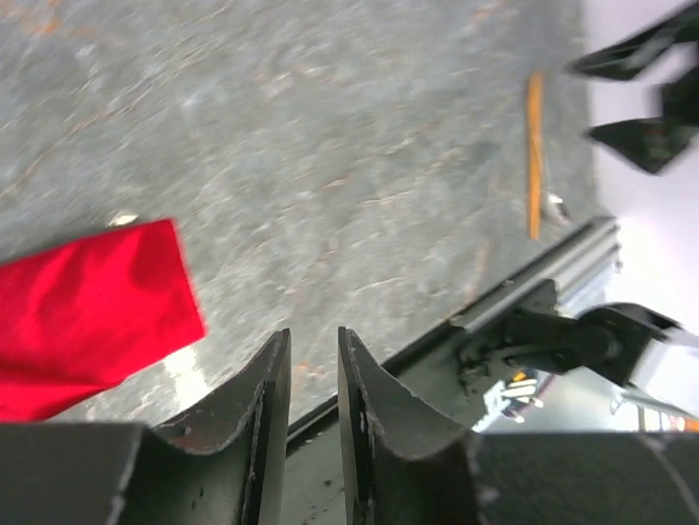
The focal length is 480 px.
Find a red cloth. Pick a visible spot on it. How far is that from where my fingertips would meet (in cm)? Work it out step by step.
Where the fingertips would meet: at (312, 339), depth ≈ 14.9 cm
Red cloth: at (43, 331), depth ≈ 24.7 cm
Forward = object depth - fingertip depth = 24.7 - 14.9 = 9.8 cm
Right of the fingertips ≈ -14.3 cm
Down from the fingertips ≈ 0.9 cm
Distance = sqrt(forward^2 + right^2 + down^2) = sqrt(9.8^2 + (-14.3)^2 + 0.9^2) = 17.4 cm
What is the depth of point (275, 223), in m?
0.35
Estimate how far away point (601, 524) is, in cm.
3.0
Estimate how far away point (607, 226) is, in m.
0.69
